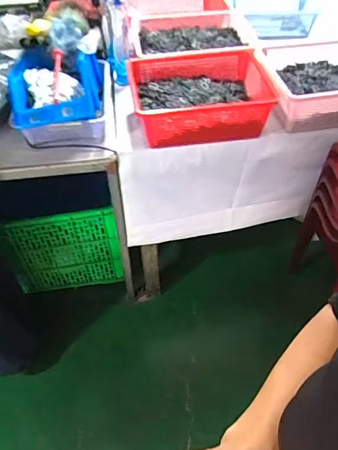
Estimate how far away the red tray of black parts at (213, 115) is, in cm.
110.8
